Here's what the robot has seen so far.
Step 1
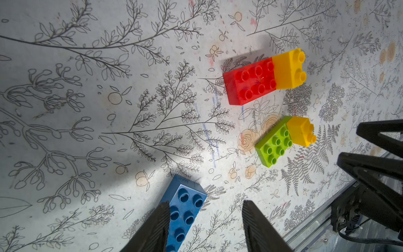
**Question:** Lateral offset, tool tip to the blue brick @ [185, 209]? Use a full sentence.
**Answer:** Compared with the fingertips, the blue brick @ [185, 209] sits off to the side by 17mm left.

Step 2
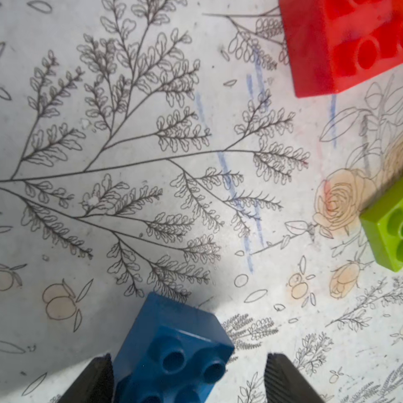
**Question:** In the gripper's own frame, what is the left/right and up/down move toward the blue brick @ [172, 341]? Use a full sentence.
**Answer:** The alignment correction needed for the blue brick @ [172, 341] in the end effector's frame is 4mm left and 13mm up.

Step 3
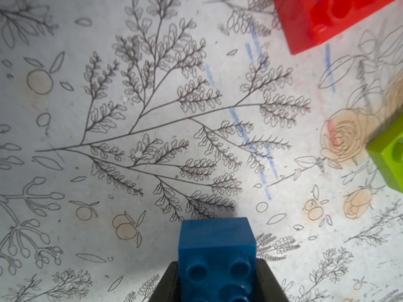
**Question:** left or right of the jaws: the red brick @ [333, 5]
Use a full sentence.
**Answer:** With respect to the fingers, the red brick @ [333, 5] is located on the right.

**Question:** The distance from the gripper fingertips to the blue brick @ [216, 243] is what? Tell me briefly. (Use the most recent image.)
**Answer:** Measured from the fingertips, the blue brick @ [216, 243] is 24mm away.

